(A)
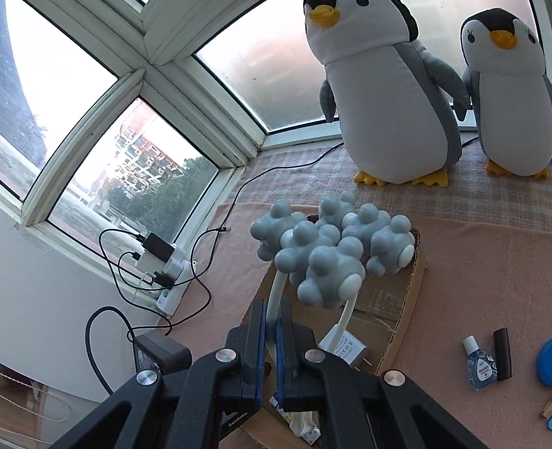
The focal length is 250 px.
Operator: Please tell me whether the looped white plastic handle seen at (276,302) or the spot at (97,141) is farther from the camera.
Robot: That's the spot at (97,141).
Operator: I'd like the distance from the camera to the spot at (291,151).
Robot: 22.3 in or so.
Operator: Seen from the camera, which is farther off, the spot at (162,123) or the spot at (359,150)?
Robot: That would be the spot at (162,123).
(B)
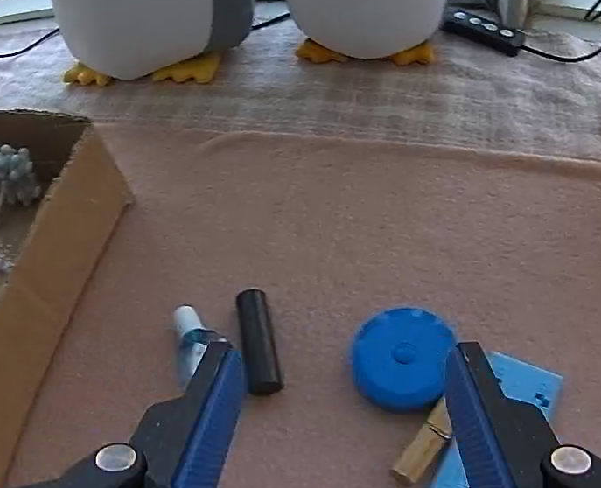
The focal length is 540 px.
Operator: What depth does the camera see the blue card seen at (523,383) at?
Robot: Roughly 8.9 in from the viewpoint.
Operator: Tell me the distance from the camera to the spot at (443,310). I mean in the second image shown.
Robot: 10.3 in.
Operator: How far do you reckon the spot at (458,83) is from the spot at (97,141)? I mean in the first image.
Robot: Close to 24.9 in.
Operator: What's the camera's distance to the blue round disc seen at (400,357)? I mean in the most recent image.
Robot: Roughly 9.4 in.
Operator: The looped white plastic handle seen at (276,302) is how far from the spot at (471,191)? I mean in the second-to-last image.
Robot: Just about 12.4 in.
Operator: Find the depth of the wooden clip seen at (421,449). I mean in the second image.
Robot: Close to 8.4 in.
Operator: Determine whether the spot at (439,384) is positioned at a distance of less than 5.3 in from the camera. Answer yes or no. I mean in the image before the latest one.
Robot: No.
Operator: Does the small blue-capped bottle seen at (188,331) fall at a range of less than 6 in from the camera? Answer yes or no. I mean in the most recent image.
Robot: No.
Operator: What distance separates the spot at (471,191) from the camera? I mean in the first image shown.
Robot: About 10.4 in from the camera.
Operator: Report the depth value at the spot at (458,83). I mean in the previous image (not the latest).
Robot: Somewhere near 8.1 in.
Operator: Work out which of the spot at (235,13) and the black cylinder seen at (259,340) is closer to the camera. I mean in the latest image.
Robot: Pretty sure it's the black cylinder seen at (259,340).
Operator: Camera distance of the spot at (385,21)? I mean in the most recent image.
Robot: The depth is 13.7 in.
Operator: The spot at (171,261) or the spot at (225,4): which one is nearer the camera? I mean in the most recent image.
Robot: It looks like the spot at (171,261) is nearer.
